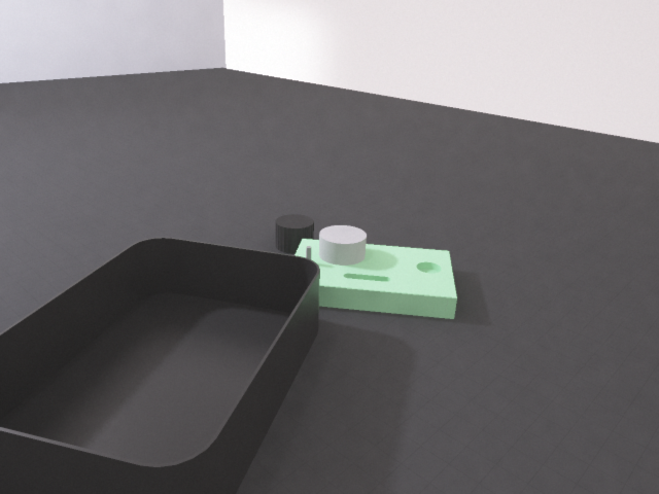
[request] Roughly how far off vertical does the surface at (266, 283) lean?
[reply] 0 degrees
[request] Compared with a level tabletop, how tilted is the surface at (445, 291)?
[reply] 1 degree
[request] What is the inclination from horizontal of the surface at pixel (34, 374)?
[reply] 90 degrees
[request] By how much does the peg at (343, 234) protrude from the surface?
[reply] 0.02 m
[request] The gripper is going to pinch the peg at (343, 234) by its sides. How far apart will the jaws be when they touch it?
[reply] 0.04 m
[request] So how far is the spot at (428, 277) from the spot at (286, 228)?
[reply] 0.13 m
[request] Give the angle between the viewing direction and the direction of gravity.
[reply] 66 degrees
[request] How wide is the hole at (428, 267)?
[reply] 0.02 m
